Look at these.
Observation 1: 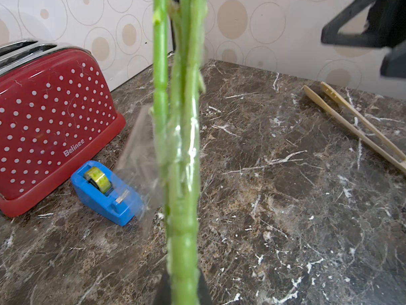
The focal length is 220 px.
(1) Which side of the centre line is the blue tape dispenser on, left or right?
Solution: left
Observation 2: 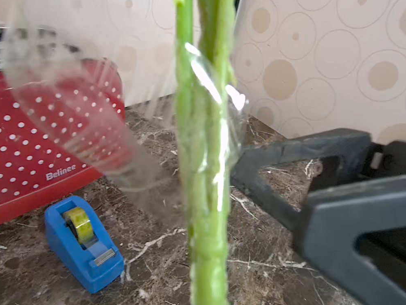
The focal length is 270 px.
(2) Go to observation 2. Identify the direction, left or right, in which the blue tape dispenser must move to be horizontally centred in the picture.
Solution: right
